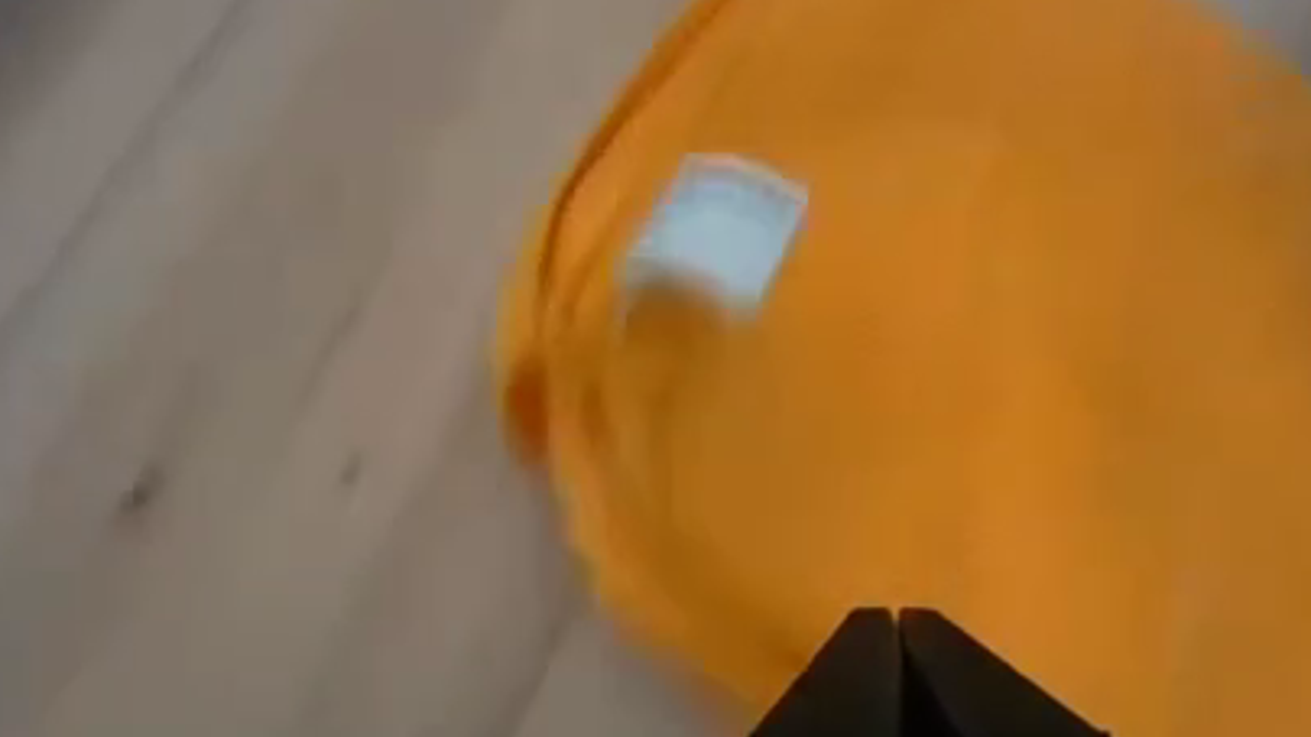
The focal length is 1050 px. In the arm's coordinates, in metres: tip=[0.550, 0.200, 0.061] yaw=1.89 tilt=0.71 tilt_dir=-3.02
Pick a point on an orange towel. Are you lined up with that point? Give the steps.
Orange towel: at (1108, 410)
Where the gripper would land if lowered straight down: (826, 731)
Offset right in the picture ≈ 0.048 m
Offset up in the picture ≈ 0.054 m
Picture right, in the arm's axes = (cos(yaw), sin(yaw)) = (cos(1.89), sin(1.89)) = (-0.314, 0.949)
Picture up, in the arm's axes = (-sin(yaw), cos(yaw)) = (-0.949, -0.314)
Move = offset right * picture right + offset up * picture up = 0.048 * (-0.314, 0.949) + 0.054 * (-0.949, -0.314) = (-0.066, 0.029) m
New position = tip + move = (0.550, 0.200) + (-0.066, 0.029) = (0.484, 0.229) m
Length of the move = sqrt((-0.066)^2 + 0.029^2) = 0.072 m
Lined up (within 0.02 m)? 0.072 >= 0.02, so no
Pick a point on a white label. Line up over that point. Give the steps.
White label: at (718, 235)
Where the gripper would land if lowered straight down: (826, 731)
Offset right in the picture ≈ -0.019 m
Offset up in the picture ≈ 0.073 m
Picture right, in the arm's axes = (cos(yaw), sin(yaw)) = (cos(1.89), sin(1.89)) = (-0.314, 0.949)
Picture up, in the arm's axes = (-sin(yaw), cos(yaw)) = (-0.949, -0.314)
Move = offset right * picture right + offset up * picture up = -0.019 * (-0.314, 0.949) + 0.073 * (-0.949, -0.314) = (-0.063, -0.041) m
New position = tip + move = (0.550, 0.200) + (-0.063, -0.041) = (0.487, 0.159) m
Length of the move = sqrt((-0.063)^2 + (-0.041)^2) = 0.075 m
Lined up before the move (within 0.02 m)? 0.075 >= 0.02, so no
